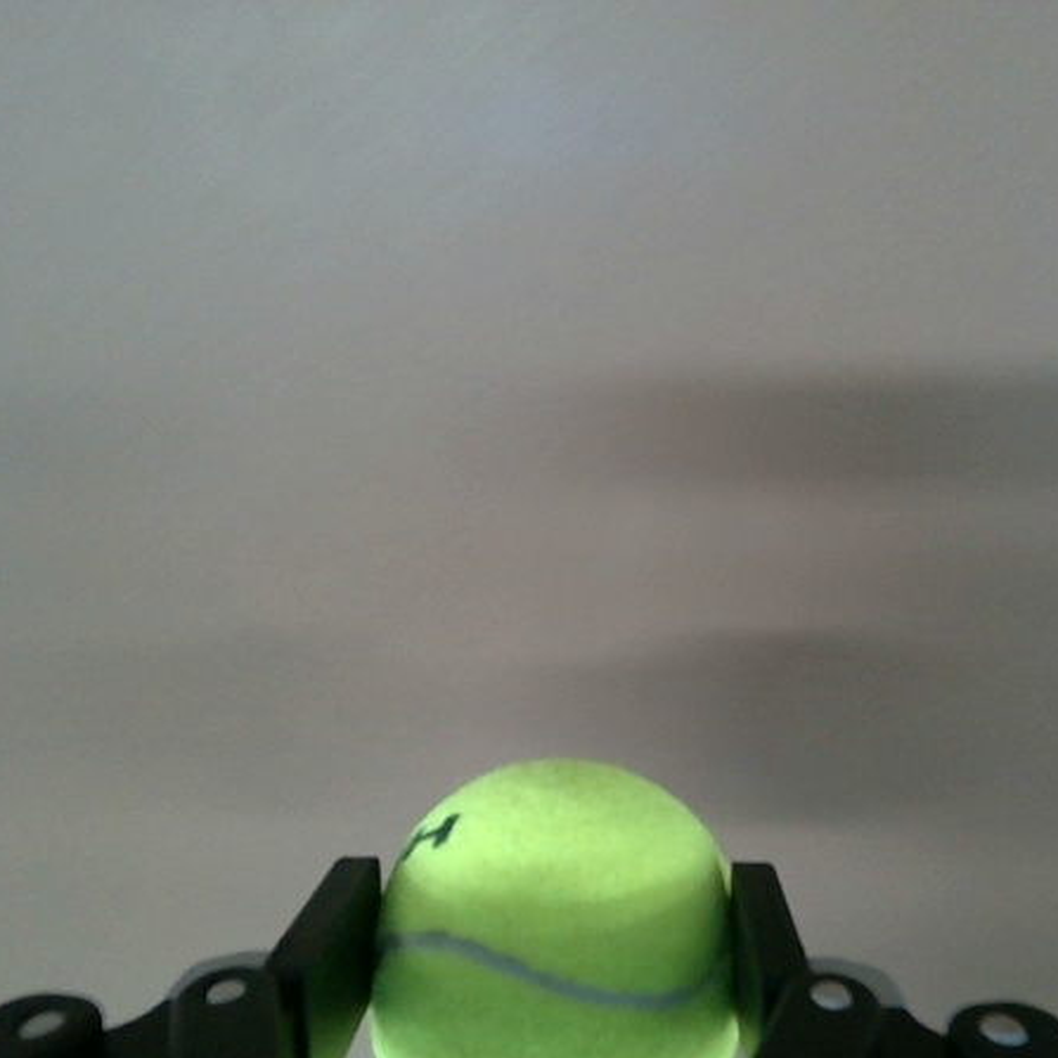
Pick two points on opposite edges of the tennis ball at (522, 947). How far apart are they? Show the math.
Physical size ≈ 5.2 cm
Edge pixels: (379, 947), (725, 947)
Size in pixels = 725 − 379 = 346 px
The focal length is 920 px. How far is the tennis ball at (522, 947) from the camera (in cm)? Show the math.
Distance = focal length × physical size ÷ size in pixels = 920 × 5.2 ÷ 346 = 13.8 cm
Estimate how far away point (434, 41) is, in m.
0.222
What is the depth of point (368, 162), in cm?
23.2
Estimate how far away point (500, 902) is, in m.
0.133
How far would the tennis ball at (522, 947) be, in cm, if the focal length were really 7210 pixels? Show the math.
Distance = focal length × physical size ÷ size in pixels = 7210 × 5.2 ÷ 346 = 108.4 cm
